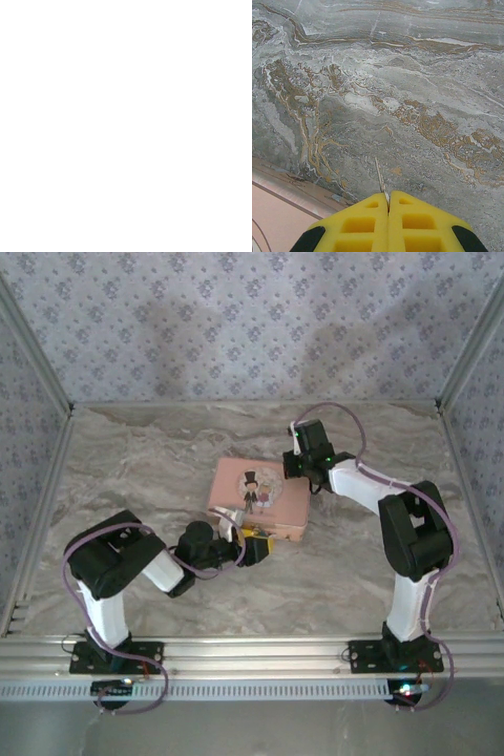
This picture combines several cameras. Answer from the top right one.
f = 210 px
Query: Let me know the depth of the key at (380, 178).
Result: I'd estimate 0.178 metres.
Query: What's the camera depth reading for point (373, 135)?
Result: Depth: 0.193 metres.
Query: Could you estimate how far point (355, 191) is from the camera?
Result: Close to 0.180 metres.
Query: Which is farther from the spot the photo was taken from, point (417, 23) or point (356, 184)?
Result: Point (417, 23) is further away.
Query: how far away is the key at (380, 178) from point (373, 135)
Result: Roughly 0.040 metres.
